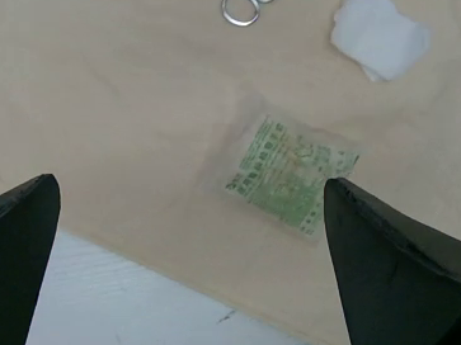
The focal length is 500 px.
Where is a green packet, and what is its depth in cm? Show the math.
Pixel: (283, 160)
Edge pixels: (265, 212), (307, 126)
Size in pixels = √((307 - 265)² + (212 - 126)²) = 96 px
Real size ≈ 7.6 cm
Distance = focal length · real size / size in pixels = 500 · 7.6 / 96 = 39.6 cm
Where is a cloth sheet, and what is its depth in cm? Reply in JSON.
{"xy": [13, 27], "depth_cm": 39.0}
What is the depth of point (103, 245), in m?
0.404
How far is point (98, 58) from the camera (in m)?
0.397
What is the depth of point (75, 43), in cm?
39.5
